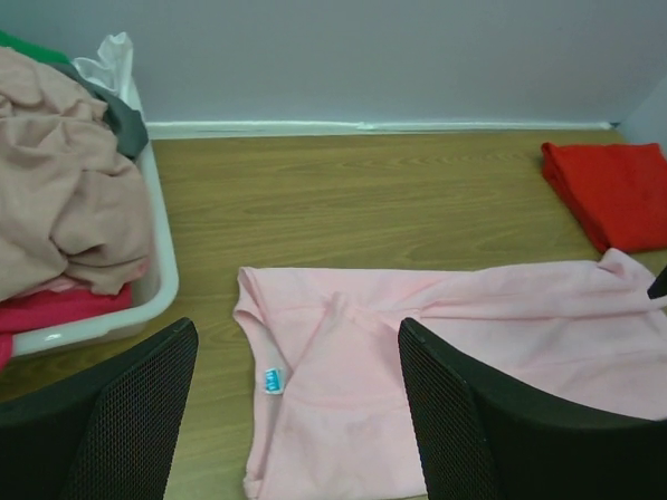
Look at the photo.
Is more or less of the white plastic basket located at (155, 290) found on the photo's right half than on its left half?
less

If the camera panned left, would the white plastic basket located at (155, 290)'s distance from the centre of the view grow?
no

